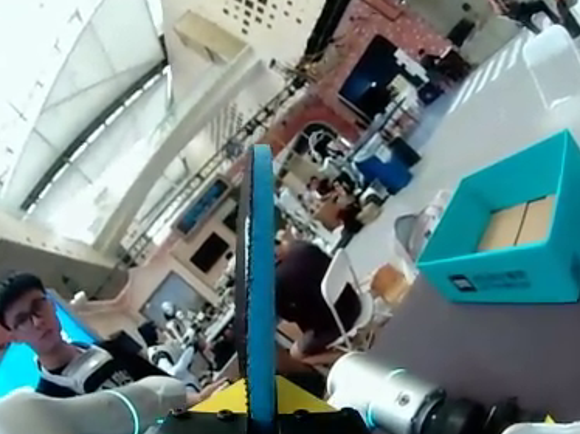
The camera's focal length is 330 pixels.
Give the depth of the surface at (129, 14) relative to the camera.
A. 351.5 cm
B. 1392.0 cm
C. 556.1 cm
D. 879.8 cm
C. 556.1 cm
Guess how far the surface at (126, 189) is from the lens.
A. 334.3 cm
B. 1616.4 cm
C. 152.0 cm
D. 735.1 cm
D. 735.1 cm
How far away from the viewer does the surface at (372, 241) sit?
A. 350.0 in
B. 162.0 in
B. 162.0 in
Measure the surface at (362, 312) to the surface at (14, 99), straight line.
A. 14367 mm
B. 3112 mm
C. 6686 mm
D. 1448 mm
C. 6686 mm
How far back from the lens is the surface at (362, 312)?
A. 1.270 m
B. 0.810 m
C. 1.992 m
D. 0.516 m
C. 1.992 m
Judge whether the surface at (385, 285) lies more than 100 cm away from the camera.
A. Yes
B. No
A. Yes
